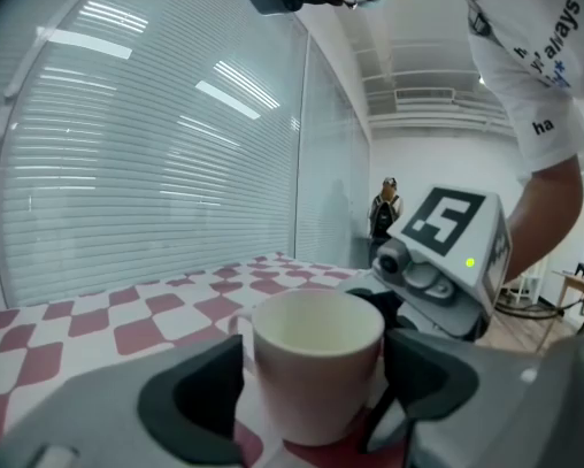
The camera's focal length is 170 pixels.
deeper of the surface at (401, 263) and the surface at (169, 253) ... surface at (169, 253)
person pixel ... (389, 205)
